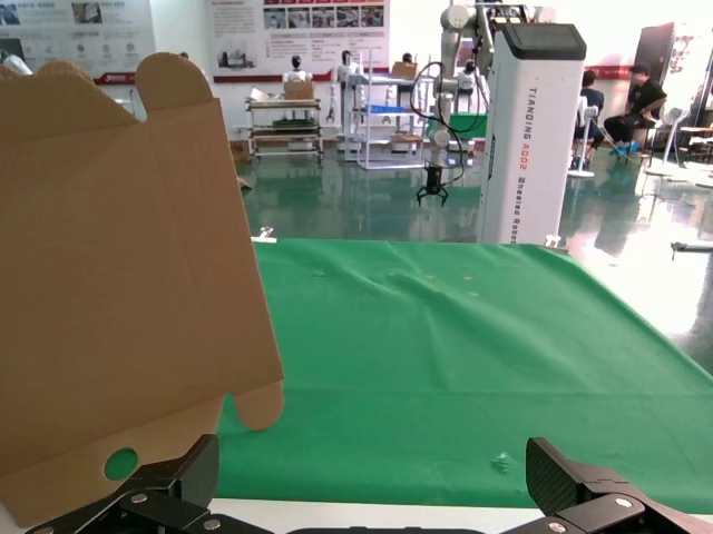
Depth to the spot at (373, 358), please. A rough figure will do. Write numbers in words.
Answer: four hundred sixty-eight millimetres
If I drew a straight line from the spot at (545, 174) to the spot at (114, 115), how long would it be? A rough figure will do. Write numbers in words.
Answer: one thousand one hundred ninety-three millimetres
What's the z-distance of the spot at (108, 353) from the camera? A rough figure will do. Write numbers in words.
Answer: three hundred forty millimetres
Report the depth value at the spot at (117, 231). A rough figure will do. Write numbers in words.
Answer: three hundred sixteen millimetres
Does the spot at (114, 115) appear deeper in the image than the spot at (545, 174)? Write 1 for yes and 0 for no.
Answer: 0
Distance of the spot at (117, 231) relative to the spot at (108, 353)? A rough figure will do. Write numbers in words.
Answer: ninety-eight millimetres
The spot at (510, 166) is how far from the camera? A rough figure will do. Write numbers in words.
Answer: one thousand two hundred thirty-three millimetres
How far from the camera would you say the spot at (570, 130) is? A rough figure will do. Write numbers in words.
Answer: one thousand two hundred four millimetres
